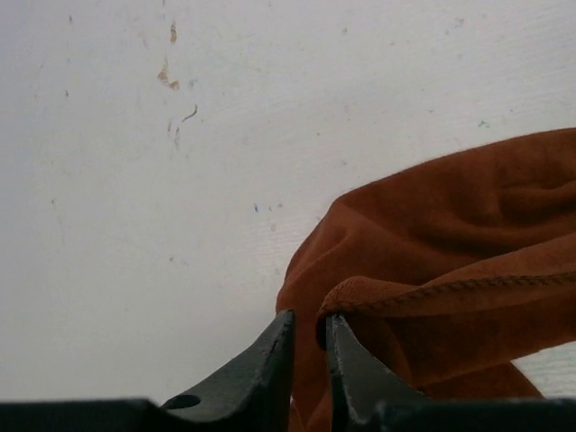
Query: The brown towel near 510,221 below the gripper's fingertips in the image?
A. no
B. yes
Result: A
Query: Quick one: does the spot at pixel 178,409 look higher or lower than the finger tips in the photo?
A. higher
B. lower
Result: B
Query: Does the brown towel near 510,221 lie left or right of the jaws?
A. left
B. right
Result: B
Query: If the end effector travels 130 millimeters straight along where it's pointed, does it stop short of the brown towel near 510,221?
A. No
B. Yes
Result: A
